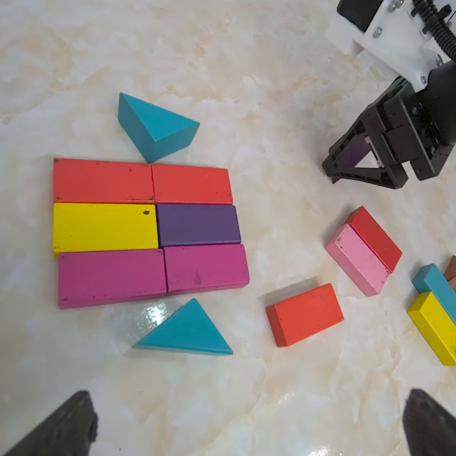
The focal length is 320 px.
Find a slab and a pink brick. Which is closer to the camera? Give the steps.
Slab: at (191, 223), depth ~ 22.7 cm
Pink brick: at (345, 247), depth ~ 28.1 cm
Depths: 22.7 < 28.1
Answer: slab
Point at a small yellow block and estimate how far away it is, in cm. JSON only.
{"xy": [427, 312], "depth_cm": 30.2}
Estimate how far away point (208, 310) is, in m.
0.226
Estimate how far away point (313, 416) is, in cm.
23.3
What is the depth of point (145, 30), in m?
0.287
